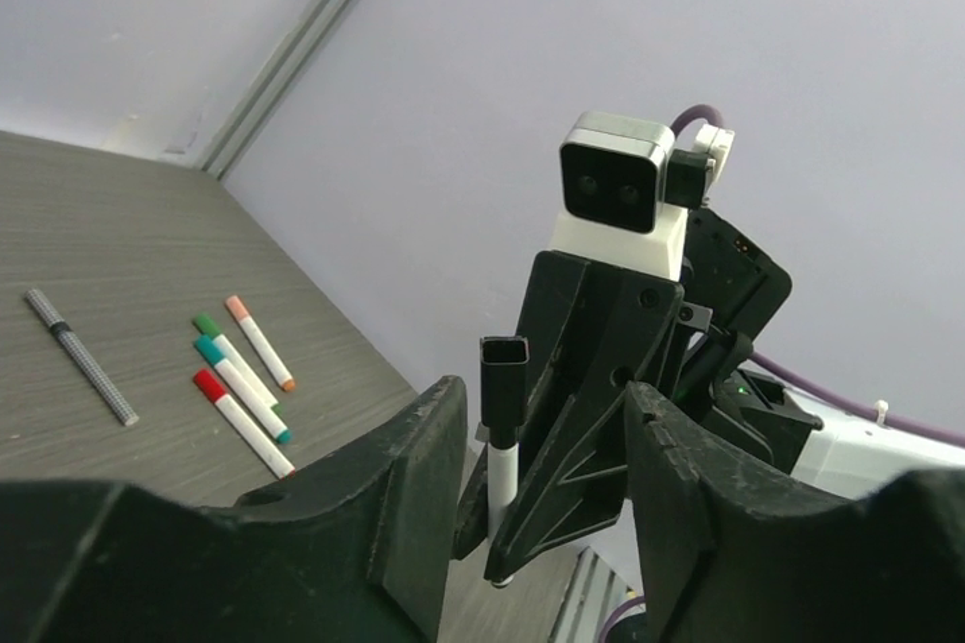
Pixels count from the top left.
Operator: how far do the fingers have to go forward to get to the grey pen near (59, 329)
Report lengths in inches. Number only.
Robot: 7.1
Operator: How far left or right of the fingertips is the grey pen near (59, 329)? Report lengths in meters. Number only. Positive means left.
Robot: +0.352
